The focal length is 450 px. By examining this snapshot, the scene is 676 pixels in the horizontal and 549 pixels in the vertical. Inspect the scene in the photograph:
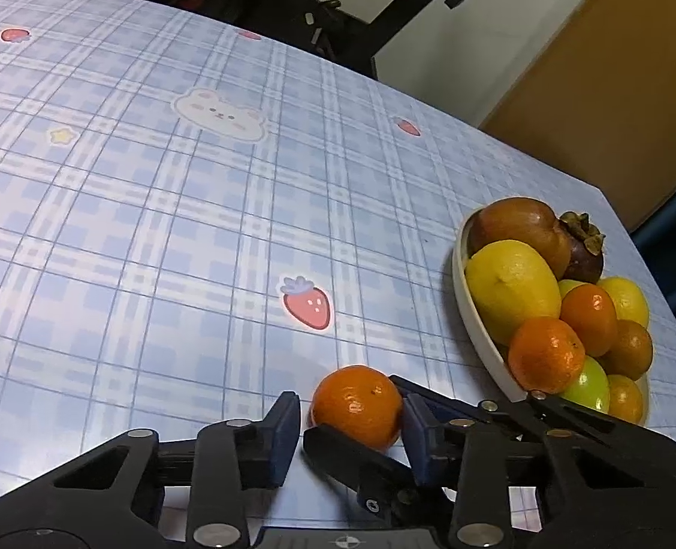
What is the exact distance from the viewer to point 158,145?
0.757 feet

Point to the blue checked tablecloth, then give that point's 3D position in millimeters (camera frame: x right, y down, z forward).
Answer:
[117,252], at (-96, -10, 178)

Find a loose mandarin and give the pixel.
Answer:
(357, 402)

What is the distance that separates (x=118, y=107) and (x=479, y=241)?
23.8 centimetres

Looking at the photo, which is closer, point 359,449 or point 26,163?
point 359,449

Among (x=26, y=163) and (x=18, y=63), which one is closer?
(x=26, y=163)

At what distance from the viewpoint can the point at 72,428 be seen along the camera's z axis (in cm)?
12.7

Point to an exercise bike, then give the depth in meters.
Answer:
(417, 0), 0.825 meters

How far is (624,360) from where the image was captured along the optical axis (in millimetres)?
236

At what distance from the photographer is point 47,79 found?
223 mm

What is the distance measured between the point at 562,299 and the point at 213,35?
0.352m

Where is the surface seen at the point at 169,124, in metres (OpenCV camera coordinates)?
(-0.101, -0.091, 0.246)

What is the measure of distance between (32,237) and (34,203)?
21 millimetres

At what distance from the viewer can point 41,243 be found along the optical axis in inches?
6.37

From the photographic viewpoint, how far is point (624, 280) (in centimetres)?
28.7

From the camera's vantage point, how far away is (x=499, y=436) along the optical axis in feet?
0.304

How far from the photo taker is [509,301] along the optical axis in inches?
8.44

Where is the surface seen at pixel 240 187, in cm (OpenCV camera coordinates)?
(-5.3, -4.8, 23.9)

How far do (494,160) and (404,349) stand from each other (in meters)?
0.306

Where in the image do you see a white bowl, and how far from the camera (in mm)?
(477, 336), 221 mm

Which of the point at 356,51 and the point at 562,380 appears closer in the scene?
the point at 562,380
